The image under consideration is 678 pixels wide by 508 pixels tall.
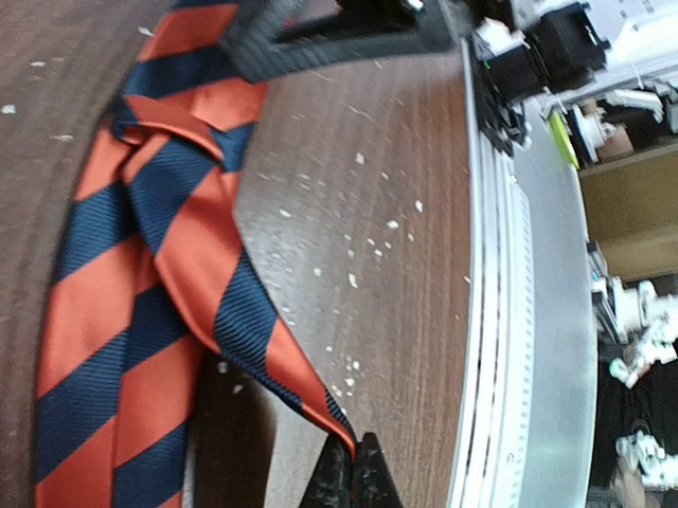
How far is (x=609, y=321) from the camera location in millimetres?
674

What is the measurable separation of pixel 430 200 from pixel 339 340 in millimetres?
121

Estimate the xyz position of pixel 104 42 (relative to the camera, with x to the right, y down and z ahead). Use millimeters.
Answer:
(-97, -88, 100)

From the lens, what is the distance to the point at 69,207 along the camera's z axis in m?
0.090

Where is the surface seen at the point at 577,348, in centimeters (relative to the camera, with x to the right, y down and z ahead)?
(35.3, 12.9, 46.2)

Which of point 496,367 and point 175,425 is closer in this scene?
point 175,425

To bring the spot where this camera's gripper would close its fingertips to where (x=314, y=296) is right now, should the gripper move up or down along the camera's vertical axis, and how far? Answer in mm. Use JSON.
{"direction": "up", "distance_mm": 39}

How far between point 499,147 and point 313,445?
338 mm

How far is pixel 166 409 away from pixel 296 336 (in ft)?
0.197

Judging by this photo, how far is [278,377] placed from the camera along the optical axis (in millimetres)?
96

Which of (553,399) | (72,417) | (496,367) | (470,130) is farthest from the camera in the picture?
(553,399)

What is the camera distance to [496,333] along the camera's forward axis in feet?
0.870

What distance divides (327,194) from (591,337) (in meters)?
0.638

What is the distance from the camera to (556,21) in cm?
26.0

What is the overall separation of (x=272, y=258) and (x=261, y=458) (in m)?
0.080

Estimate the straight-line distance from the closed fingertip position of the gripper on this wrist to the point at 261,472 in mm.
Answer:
51

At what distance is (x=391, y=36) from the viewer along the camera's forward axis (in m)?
0.106

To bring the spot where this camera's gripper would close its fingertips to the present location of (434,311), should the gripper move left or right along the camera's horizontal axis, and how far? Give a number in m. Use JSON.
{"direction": "right", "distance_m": 0.052}

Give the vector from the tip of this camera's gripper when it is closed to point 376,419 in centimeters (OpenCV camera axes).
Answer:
(1.3, 2.3, 7.1)

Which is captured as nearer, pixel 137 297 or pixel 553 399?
pixel 137 297

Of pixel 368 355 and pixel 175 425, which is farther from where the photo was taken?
pixel 368 355

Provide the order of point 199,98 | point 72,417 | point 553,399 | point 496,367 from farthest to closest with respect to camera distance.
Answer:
point 553,399 → point 496,367 → point 199,98 → point 72,417

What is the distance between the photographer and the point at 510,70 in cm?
33.2

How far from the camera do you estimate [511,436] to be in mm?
261

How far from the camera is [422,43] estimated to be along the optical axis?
10.9cm

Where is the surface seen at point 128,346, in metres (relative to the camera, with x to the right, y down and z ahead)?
(-0.069, 0.026, 0.096)

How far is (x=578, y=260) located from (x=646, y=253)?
7.319ft
